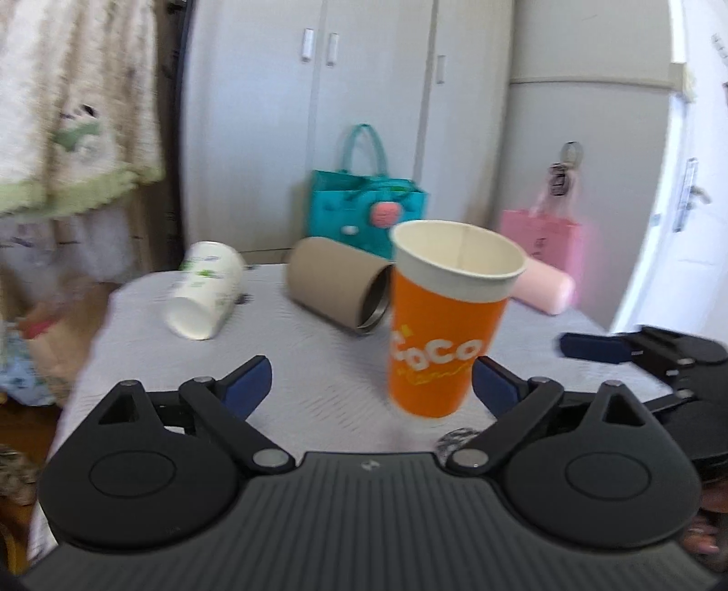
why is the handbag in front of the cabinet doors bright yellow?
it isn't yellow, that bag is teal.
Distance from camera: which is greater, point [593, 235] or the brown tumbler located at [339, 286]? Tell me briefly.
Looks like point [593, 235].
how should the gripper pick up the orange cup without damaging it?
close the fingers gently around its sides and keep it upright, since too much force could crush it.
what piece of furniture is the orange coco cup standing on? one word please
table
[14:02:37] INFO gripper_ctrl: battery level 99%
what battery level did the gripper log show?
the log showed a battery level of 99%.
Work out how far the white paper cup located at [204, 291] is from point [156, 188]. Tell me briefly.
Best guess: 90.7 cm.
